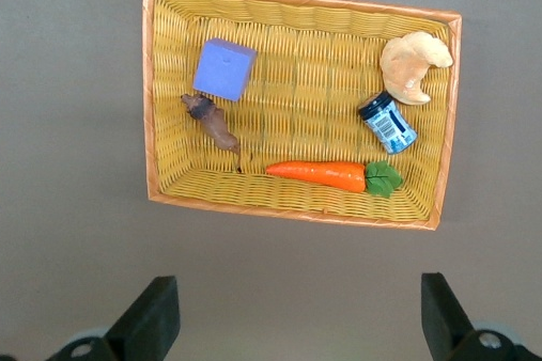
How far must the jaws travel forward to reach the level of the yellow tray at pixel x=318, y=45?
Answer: about 41.5 cm
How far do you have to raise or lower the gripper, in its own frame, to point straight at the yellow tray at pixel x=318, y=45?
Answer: 12.7 cm up
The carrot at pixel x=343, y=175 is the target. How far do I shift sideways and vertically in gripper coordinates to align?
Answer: 3.5 cm right, 4.7 cm down
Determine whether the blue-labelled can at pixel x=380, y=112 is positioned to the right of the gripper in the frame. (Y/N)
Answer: Y
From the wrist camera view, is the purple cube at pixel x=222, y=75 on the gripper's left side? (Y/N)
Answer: Y
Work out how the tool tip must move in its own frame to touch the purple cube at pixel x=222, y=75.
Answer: 11.6 cm left, 8.6 cm up, 35.9 cm forward
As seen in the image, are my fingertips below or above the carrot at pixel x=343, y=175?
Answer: below
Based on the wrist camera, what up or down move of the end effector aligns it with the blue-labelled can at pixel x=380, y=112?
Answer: 3.8 cm up
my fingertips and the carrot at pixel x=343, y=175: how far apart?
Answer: about 39.5 cm
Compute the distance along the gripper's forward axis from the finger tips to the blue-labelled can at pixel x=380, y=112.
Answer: about 37.9 cm
